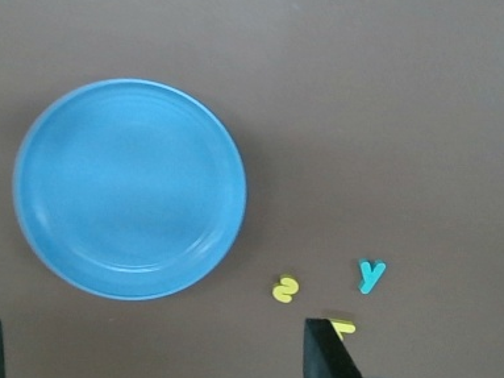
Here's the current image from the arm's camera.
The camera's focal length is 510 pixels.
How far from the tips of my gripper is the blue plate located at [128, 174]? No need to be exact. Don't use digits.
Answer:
Twelve inches
